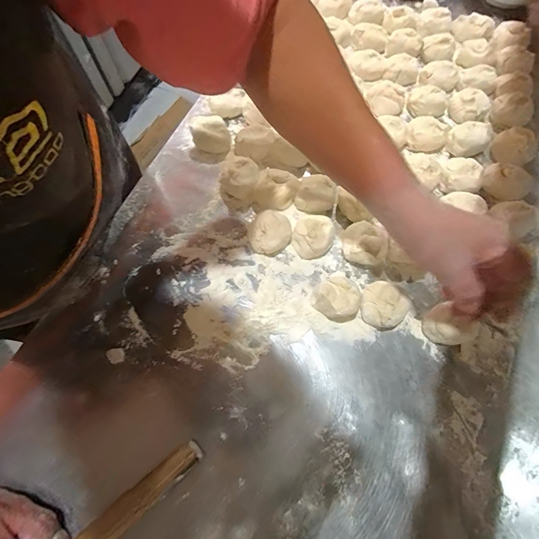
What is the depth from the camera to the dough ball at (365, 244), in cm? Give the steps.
Opposite edges: (365, 220), (365, 267)
True span across the view ≈ 5.7 cm
Apparent span = 267 - 220 = 47 px
Focal length ≈ 320 px
Depth = focal length × true span / apparent span = 320 × 5.7 / 47 = 38.8 cm
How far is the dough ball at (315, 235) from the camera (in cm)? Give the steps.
Opposite edges: (312, 215), (312, 259)
True span across the view ≈ 5.3 cm
Apparent span = 259 - 215 = 44 px
Depth = focal length × true span / apparent span = 320 × 5.3 / 44 = 38.5 cm
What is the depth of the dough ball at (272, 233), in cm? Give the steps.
Opposite edges: (269, 209), (269, 256)
True span across the view ≈ 5.7 cm
Apparent span = 256 - 209 = 47 px
Depth = focal length × true span / apparent span = 320 × 5.7 / 47 = 38.8 cm
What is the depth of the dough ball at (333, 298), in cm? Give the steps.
Opposite edges: (311, 297), (361, 297)
True span across the view ≈ 5.6 cm
Apparent span = 361 - 311 = 50 px
Depth = focal length × true span / apparent span = 320 × 5.6 / 50 = 35.8 cm
